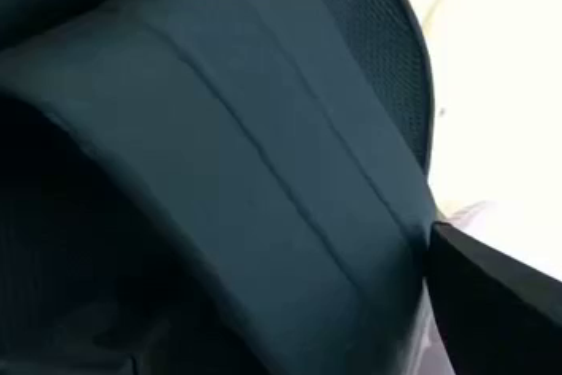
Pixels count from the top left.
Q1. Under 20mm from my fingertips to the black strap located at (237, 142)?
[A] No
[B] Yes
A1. A

